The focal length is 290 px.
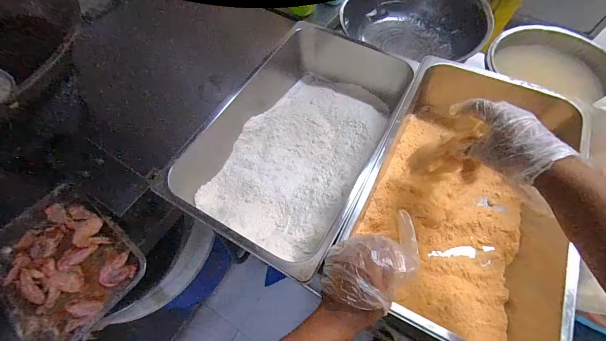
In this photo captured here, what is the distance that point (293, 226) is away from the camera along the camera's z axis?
1.867 ft

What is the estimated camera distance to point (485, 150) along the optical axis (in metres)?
0.38

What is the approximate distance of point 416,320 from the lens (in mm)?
398

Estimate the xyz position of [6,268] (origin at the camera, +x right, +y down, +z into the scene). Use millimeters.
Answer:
(-551, 182, 535)

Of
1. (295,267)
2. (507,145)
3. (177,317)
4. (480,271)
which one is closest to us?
(507,145)

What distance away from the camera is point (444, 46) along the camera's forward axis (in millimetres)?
819

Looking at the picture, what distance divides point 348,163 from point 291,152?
137 mm

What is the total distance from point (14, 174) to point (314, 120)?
0.62 metres

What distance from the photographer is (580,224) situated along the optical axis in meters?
0.30

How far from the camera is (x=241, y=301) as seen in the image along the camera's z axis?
1287 mm

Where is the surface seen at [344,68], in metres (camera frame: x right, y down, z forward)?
(0.166, -0.403, 1.140)

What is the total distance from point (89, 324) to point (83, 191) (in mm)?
260

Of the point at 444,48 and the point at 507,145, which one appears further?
the point at 444,48

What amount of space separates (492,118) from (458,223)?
28.7cm

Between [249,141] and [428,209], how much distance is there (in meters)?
0.41

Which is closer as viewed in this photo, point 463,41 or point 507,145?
point 507,145

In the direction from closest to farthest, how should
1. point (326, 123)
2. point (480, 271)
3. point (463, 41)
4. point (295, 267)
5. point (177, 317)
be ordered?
point (295, 267) < point (480, 271) < point (326, 123) < point (463, 41) < point (177, 317)

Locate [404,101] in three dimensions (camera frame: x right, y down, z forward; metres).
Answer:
(0.204, -0.140, 0.580)

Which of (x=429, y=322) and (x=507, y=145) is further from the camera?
(x=429, y=322)

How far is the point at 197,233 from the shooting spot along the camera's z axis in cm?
82.5

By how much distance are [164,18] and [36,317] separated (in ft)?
2.20

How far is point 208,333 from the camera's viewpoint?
120.5 cm

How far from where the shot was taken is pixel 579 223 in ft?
1.00
